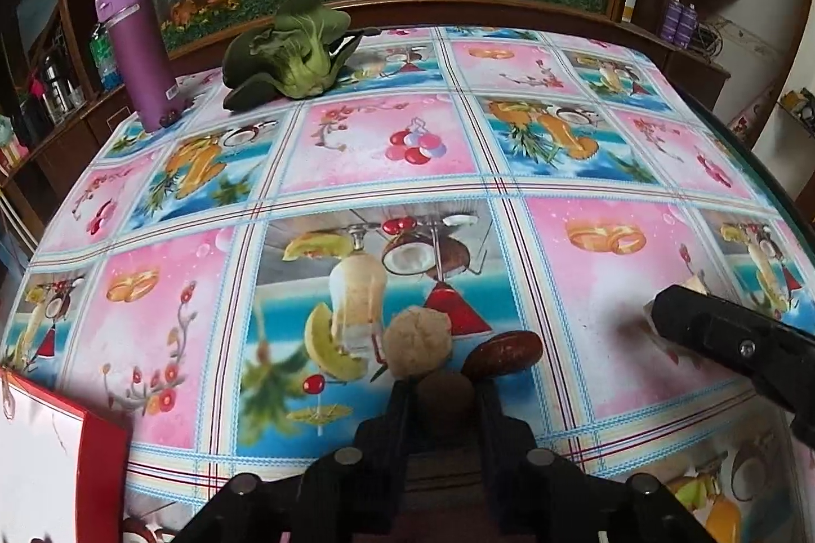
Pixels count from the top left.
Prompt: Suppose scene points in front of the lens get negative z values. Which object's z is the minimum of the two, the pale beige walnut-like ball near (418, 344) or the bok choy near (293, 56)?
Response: the bok choy

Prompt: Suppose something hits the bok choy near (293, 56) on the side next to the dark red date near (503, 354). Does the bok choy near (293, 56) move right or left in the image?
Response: left

